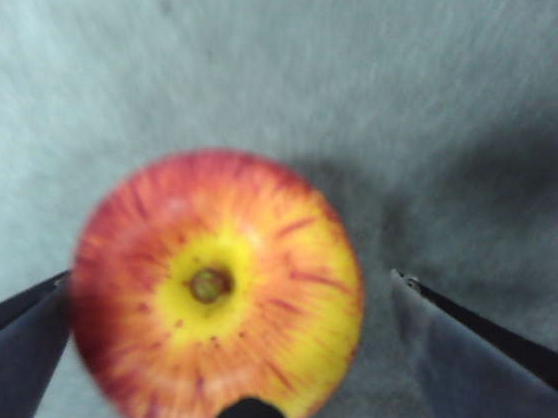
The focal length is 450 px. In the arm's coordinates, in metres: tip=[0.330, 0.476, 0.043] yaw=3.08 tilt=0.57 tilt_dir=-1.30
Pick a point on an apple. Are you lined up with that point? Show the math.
Apple: pixel (216, 293)
Going straight down, the gripper lands at: (244, 282)
Error right in the picture ~ 0.002 m
Error up in the picture ~ -0.002 m
Picture right, in the arm's axes = (cos(yaw), sin(yaw)) = (cos(3.08), sin(3.08)) = (-0.998, 0.062)
Picture up, in the arm's axes = (-sin(yaw), cos(yaw)) = (-0.062, -0.998)
Move = error right * picture right + error up * picture up = 0.002 * (-0.998, 0.062) + (-0.002) * (-0.062, -0.998) = (-0.002, 0.002) m
New position = tip + move = (0.330, 0.476) + (-0.002, 0.002) = (0.328, 0.478) m
Length of the move = sqrt((-0.002)**2 + 0.002**2) = 0.003 m
Lined up (within 0.02 m)? 0.003 < 0.02, so yes
